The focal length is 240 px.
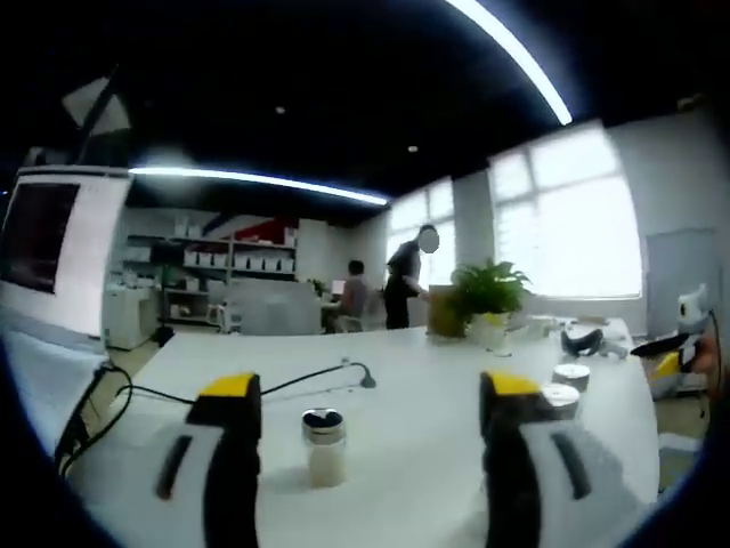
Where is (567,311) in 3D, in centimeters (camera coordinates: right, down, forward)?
(190.7, 39.9, 170.6)

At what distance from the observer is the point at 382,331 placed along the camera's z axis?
1.217 metres

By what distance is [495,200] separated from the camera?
8.592 ft

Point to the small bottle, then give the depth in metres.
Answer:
(324, 448), 0.184 metres

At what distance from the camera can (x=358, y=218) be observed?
600.6cm

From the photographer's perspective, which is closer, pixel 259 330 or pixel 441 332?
pixel 441 332

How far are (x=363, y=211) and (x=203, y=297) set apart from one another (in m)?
4.201

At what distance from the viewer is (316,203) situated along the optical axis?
17.383 ft

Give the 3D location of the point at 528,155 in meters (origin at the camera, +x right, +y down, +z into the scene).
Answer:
(1.871, -1.358, 2.135)

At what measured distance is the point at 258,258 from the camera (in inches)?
185.46

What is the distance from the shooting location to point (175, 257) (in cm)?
269.5

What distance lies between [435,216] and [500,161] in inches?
55.14

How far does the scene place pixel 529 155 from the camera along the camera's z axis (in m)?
2.116

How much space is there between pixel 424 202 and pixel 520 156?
6.130 feet

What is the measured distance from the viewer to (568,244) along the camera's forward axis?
177.3cm

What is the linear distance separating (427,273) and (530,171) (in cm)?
221.1

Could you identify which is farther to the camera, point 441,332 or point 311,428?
point 441,332

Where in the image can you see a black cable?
(301, 379)

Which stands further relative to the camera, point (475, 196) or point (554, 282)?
point (475, 196)
